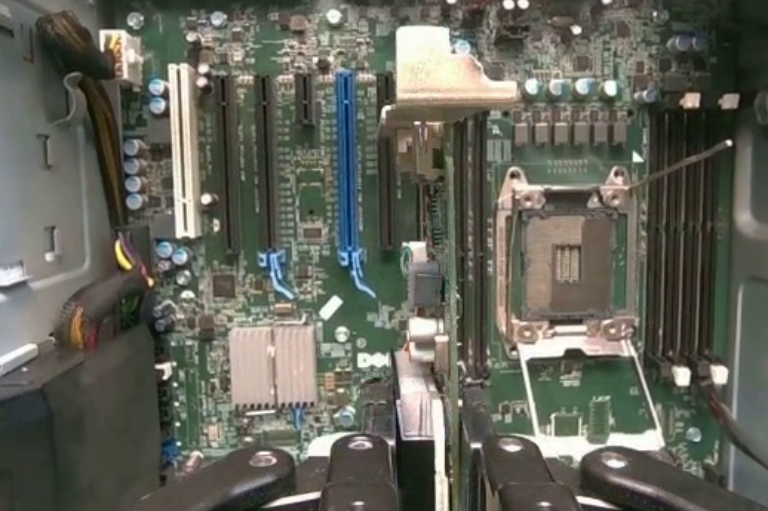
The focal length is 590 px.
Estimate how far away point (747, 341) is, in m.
0.304
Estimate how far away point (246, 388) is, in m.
0.303
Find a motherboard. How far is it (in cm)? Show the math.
Location: (310, 224)
Endpoints: (127, 199), (728, 209)
Apparent span = √((728 − 127)² + (209 − 199)²) = 601 px
Real span ≈ 31.5 cm
Depth = focal length × real span / apparent span = 590 × 31.5 / 601 = 30.9 cm
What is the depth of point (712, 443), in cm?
32.5
